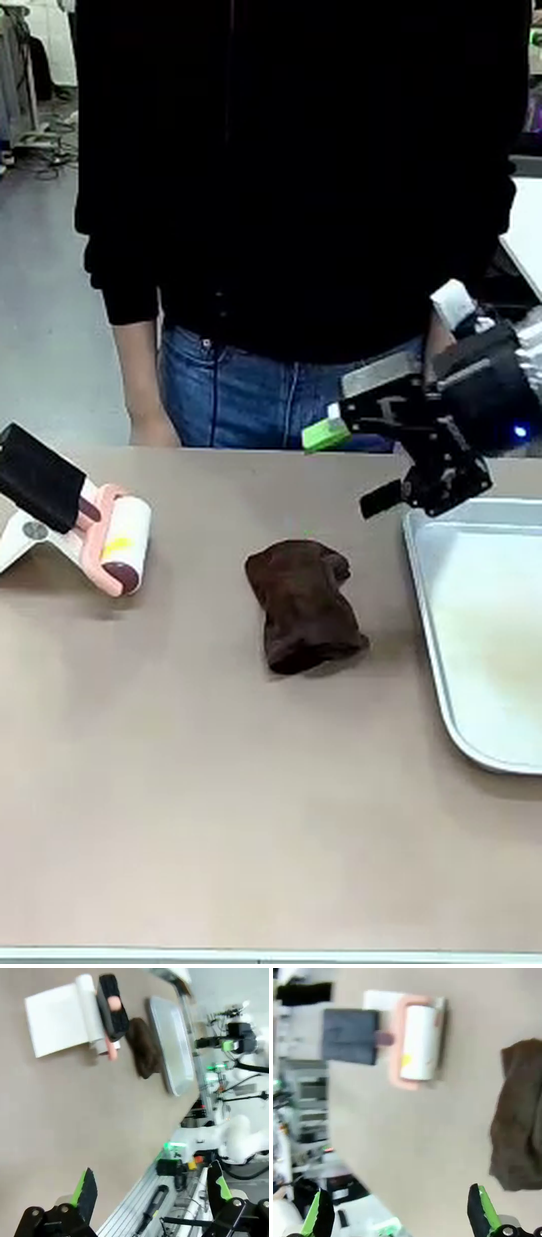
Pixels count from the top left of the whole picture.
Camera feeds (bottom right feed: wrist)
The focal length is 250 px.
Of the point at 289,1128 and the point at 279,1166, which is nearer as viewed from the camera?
the point at 289,1128

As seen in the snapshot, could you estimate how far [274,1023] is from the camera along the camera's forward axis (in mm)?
1761

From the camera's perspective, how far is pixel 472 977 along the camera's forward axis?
1.030ft

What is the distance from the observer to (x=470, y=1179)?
33.7 cm

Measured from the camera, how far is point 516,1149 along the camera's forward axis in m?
0.225

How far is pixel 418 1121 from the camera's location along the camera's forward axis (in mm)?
429

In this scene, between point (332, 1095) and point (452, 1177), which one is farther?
point (332, 1095)

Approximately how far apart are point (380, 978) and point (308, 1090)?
1803 millimetres

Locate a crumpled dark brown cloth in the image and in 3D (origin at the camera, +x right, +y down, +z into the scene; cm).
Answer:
(534, 1113), at (11.7, 0.9, 21.6)

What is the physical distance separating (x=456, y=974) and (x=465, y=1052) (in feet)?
0.389

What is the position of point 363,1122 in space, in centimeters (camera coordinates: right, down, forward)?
(-10.4, 4.7, 59.4)

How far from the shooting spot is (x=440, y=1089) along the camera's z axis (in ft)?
1.249

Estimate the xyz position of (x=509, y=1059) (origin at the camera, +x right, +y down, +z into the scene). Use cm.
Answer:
(11.5, -4.9, 26.9)

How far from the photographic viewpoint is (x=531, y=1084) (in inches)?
8.56

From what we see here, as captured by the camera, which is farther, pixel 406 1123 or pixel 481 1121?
pixel 406 1123

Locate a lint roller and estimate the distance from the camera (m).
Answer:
(391, 1039), 0.361 m

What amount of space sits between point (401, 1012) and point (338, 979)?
445 millimetres

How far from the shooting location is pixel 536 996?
0.245 m

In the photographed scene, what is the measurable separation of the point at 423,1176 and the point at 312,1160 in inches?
77.15
